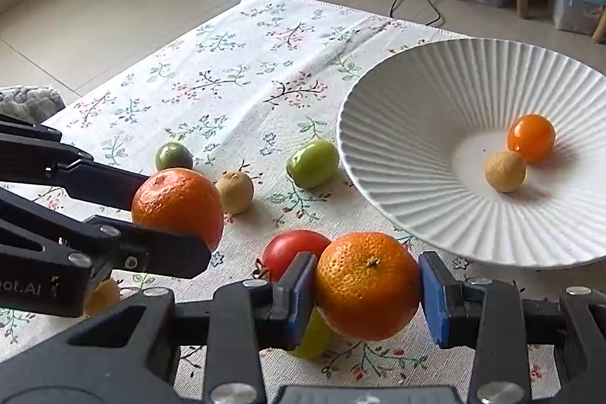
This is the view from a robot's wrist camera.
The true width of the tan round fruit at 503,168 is 2.5 cm.
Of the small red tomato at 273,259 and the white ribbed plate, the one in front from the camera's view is the small red tomato.
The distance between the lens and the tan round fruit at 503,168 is 25.9 cm.
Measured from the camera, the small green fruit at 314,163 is 27.9 cm away.
